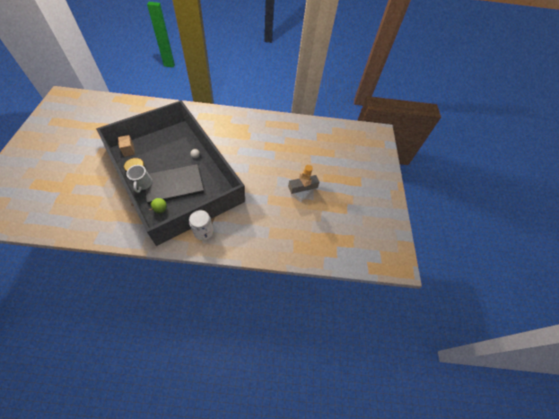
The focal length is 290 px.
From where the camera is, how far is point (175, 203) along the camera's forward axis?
123.2 cm

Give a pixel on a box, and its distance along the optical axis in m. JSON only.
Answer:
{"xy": [175, 184], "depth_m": 1.256}

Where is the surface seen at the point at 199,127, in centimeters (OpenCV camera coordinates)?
(-36.6, -37.1, 131.6)

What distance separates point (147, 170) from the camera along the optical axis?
1.312 meters

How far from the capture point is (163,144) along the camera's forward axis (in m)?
1.402

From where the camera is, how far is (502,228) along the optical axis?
2.233m

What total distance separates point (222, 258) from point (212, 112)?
0.839 meters

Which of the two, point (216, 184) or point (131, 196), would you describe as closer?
point (131, 196)

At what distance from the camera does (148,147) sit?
4.537ft

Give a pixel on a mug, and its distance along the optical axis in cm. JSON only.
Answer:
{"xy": [137, 173], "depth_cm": 123.4}

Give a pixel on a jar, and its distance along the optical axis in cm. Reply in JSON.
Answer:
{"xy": [201, 225], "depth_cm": 106.5}

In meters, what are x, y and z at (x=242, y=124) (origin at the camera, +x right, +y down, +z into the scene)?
(-0.197, -0.447, 1.521)

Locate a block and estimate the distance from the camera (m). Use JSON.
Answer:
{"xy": [301, 187], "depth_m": 1.256}

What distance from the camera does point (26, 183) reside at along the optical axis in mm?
1228

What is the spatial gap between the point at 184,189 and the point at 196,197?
5.9cm

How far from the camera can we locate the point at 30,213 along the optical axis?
115.7cm

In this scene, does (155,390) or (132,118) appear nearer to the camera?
(132,118)

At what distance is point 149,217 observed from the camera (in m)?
1.186

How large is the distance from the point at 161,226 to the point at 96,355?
106.4 centimetres

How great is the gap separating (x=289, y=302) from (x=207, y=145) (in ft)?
3.493

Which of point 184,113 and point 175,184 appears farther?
point 184,113
